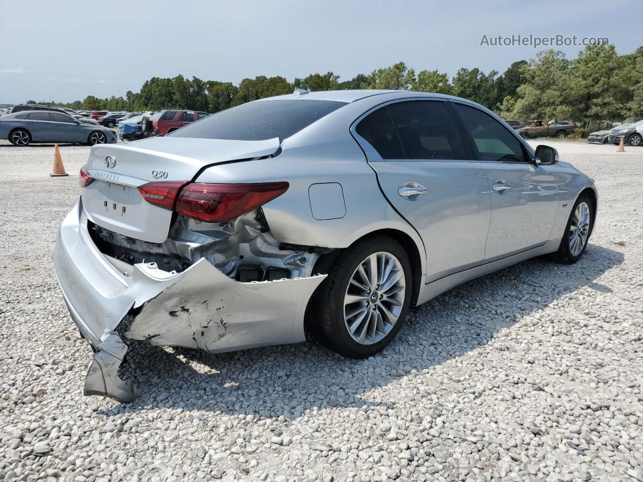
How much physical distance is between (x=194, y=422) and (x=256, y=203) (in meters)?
1.12

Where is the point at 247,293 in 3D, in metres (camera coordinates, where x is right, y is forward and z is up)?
(-0.37, 2.49, -0.27)

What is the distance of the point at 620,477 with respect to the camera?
2.11m

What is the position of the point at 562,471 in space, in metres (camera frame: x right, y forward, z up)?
(1.06, 2.15, -1.01)

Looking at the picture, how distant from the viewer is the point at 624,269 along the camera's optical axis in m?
4.93

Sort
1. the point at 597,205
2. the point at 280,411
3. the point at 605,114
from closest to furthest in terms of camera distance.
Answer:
the point at 280,411 → the point at 597,205 → the point at 605,114

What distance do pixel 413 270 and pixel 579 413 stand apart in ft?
4.12

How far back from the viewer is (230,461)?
2174 millimetres

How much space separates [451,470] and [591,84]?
163 ft

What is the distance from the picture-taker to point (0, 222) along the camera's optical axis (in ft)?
21.6

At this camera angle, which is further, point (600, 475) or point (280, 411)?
point (280, 411)

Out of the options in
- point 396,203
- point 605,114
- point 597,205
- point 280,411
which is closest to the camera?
point 280,411

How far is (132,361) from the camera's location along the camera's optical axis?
9.68 ft

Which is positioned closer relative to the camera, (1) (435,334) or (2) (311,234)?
(2) (311,234)

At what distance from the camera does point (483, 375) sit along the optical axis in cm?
292

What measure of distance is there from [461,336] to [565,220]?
83.3 inches

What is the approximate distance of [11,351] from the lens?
3.07 m

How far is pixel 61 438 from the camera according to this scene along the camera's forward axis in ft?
7.50

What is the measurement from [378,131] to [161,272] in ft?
5.30

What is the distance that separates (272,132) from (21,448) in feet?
6.65

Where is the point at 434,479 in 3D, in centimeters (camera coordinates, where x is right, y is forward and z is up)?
(48, 210, -102)

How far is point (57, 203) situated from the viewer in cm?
807

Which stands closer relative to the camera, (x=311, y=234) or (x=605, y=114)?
(x=311, y=234)
